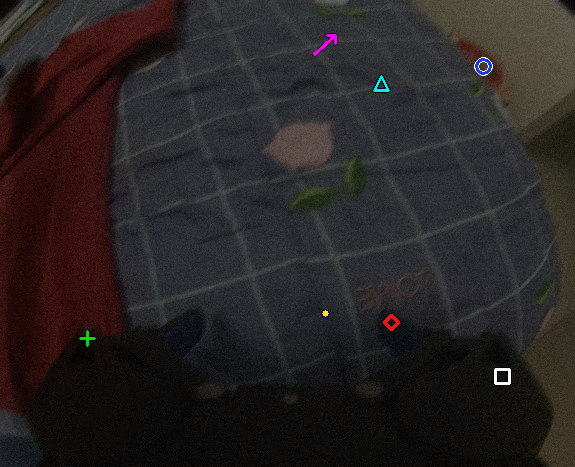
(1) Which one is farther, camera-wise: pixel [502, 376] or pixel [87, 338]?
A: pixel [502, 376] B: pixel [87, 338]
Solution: B
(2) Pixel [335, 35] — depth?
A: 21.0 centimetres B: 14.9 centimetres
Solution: A
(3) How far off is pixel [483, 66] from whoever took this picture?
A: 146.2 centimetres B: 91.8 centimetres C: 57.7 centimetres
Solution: C
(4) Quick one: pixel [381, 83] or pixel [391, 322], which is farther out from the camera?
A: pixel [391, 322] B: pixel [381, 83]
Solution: B
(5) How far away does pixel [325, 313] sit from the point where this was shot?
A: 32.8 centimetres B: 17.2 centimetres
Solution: B
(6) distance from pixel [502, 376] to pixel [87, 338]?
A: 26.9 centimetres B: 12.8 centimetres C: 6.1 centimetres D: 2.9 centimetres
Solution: B
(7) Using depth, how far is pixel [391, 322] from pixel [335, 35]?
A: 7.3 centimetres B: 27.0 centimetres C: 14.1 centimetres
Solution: B
